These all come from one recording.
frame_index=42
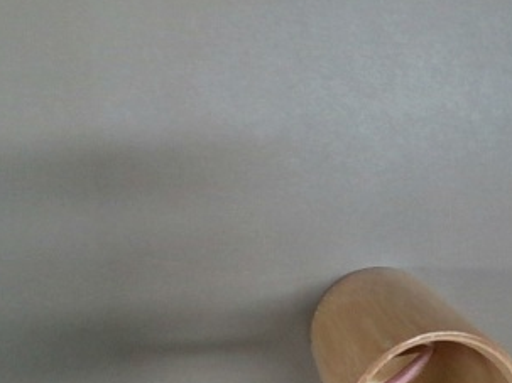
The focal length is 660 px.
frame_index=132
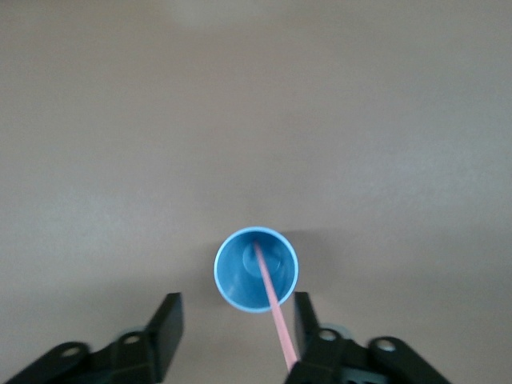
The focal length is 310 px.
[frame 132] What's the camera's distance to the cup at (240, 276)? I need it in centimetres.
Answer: 35.2 centimetres
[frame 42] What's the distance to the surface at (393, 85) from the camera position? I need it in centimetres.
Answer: 36.8 centimetres
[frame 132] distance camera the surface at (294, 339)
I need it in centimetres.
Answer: 36.8 centimetres
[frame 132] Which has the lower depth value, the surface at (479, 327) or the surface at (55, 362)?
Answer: The surface at (55, 362)
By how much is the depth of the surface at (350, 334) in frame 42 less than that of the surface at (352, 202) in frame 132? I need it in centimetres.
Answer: 9.2 centimetres
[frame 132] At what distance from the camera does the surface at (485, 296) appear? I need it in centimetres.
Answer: 37.0 centimetres
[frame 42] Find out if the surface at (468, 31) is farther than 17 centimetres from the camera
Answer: Yes
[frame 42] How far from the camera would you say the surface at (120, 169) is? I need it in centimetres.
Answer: 37.2 centimetres
